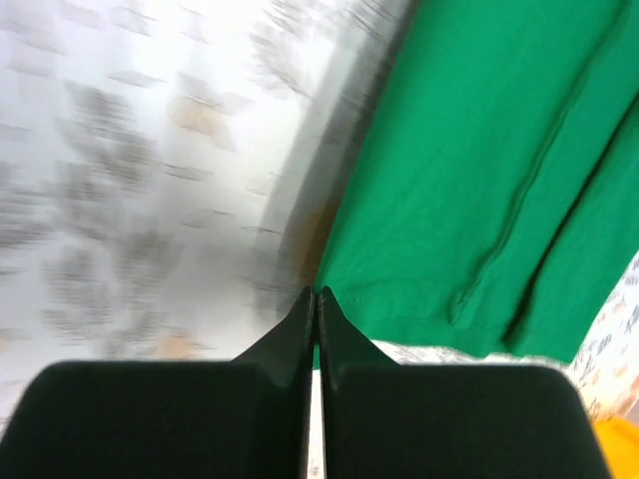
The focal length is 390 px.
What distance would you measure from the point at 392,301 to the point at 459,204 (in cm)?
5.7

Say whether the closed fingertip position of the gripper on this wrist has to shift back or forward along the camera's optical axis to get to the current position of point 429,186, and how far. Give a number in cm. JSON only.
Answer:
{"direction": "forward", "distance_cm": 2.2}

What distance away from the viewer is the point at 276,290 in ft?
0.534

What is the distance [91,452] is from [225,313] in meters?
0.129

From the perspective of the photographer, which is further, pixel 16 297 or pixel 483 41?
pixel 483 41

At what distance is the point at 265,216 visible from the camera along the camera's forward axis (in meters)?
0.146

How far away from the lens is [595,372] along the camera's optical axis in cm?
35.7

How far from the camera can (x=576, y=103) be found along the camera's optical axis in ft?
0.623

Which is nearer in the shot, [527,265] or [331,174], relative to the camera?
[331,174]

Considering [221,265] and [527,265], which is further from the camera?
[527,265]

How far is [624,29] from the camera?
179 mm

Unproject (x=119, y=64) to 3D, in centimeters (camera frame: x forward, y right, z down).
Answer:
(10.7, -5.5, -5.0)

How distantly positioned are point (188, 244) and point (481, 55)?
0.133 m

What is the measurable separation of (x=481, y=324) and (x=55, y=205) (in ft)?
0.738

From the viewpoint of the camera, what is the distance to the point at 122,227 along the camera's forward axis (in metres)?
0.126

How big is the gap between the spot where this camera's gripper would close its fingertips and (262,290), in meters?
0.025

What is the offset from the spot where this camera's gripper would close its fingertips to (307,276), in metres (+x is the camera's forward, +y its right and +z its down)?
(0.017, -0.004, -0.005)

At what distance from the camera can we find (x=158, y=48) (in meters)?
0.109

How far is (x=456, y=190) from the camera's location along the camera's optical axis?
180mm

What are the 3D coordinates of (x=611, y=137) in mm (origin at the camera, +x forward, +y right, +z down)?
(215, 161, -59)

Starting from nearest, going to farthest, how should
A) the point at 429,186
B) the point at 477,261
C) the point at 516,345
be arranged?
the point at 429,186, the point at 477,261, the point at 516,345

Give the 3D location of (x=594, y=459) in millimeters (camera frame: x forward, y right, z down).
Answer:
(29, 21, 16)

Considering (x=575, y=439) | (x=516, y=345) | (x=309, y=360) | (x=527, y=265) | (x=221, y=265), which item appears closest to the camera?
(x=575, y=439)

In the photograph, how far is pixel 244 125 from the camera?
0.421 feet

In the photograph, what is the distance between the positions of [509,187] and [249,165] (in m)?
0.134

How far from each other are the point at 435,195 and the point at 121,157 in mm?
126

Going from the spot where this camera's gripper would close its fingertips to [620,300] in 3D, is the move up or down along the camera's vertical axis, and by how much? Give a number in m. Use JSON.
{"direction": "down", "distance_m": 0.027}
